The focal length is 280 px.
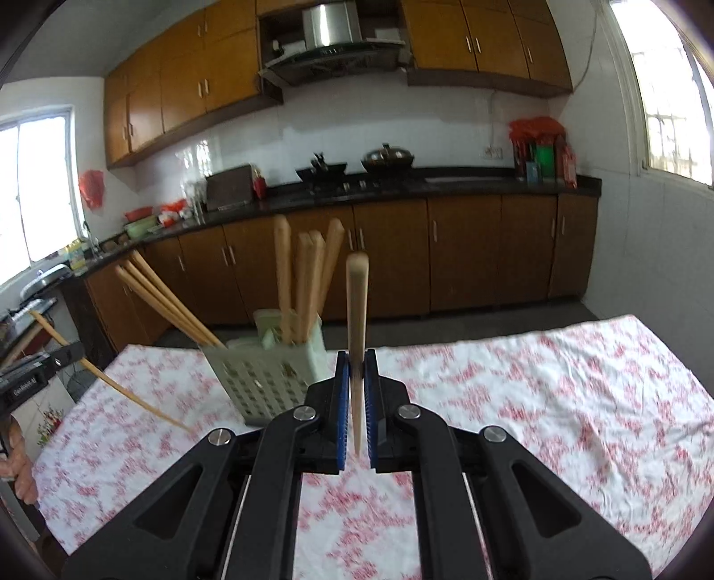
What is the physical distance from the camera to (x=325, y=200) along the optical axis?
4.379 feet

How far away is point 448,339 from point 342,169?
3.682 ft

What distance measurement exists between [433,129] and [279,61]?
109.7cm

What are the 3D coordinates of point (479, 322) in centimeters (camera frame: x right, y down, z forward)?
(71.5, 19.1, 148.3)

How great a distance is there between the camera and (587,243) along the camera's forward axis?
1.265 m

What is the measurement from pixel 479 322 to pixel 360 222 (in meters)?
0.880

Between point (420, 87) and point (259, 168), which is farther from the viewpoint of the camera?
point (259, 168)

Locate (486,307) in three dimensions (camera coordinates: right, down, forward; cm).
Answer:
(81.1, 11.1, 159.4)

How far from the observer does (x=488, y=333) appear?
1384 millimetres

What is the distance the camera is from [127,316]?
134.3 cm

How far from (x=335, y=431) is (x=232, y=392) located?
0.911ft

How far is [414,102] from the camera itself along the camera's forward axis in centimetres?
153.0

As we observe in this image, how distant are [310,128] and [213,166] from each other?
0.833 metres

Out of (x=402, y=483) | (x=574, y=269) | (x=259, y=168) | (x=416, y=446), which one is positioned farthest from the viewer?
(x=259, y=168)

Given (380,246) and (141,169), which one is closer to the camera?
(380,246)

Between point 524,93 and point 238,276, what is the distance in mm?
2372

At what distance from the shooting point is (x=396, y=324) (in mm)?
1607

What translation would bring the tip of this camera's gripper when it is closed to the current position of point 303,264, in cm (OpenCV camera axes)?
(-3.6, -5.3, 4.9)

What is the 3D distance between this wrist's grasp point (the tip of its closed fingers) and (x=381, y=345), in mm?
1351

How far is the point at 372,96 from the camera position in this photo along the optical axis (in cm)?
153.3

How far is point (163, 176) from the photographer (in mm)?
1844

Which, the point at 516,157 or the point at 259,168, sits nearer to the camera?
the point at 516,157

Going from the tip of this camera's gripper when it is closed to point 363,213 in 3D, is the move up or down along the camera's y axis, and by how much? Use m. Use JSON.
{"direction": "up", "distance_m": 0.422}

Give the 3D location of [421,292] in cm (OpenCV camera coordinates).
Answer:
(36.2, 1.2, 151.7)

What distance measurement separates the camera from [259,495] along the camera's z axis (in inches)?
1.68

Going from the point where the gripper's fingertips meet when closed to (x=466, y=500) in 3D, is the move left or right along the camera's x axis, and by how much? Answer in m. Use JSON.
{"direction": "right", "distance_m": 0.022}

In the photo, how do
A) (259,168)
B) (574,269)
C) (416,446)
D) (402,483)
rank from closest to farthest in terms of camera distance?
(416,446) → (402,483) → (574,269) → (259,168)
